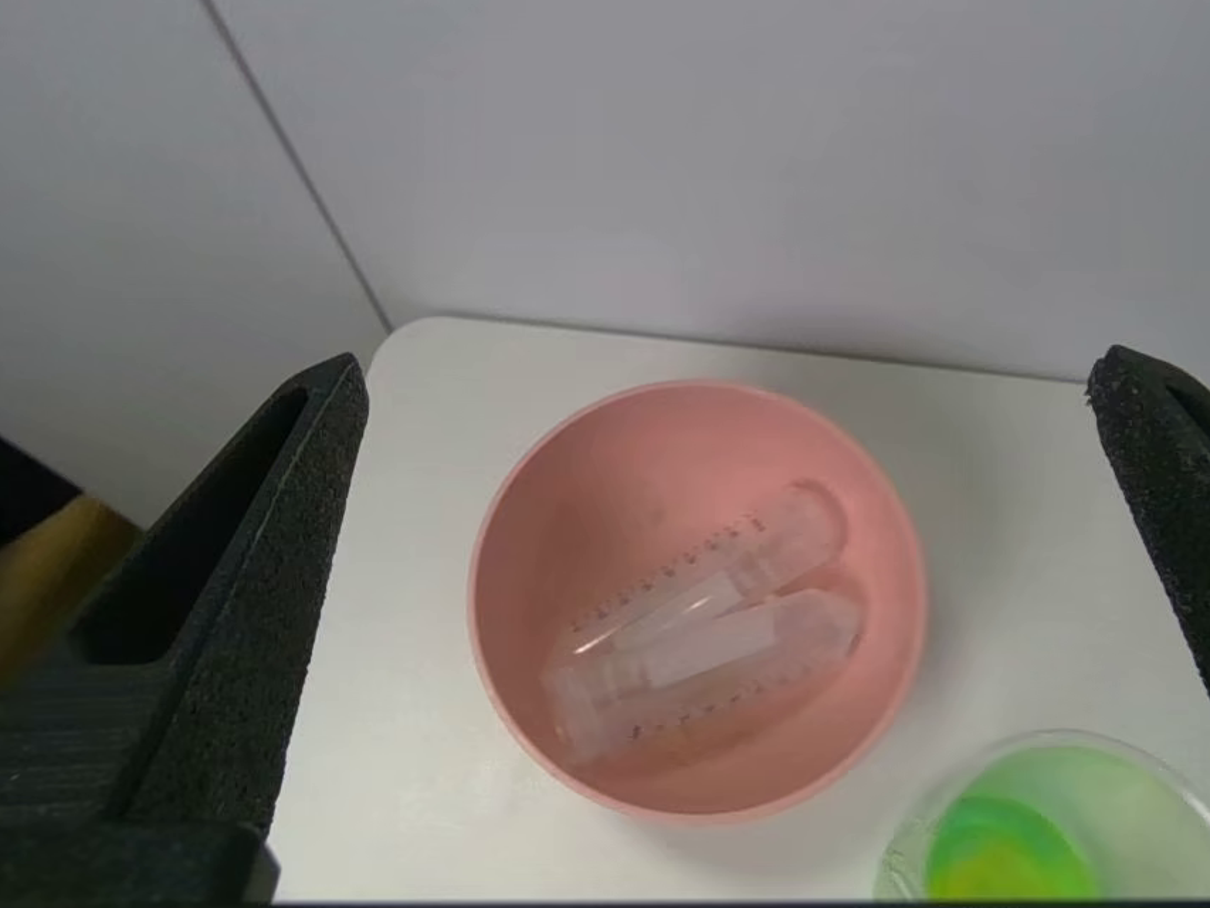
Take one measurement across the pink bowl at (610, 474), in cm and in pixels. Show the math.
Real span: about 14.9 cm
Edges: (471, 598), (925, 598)
Span in the image = 925 - 471 = 454 px
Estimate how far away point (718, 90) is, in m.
0.295
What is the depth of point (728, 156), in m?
0.320
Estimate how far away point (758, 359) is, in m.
0.428
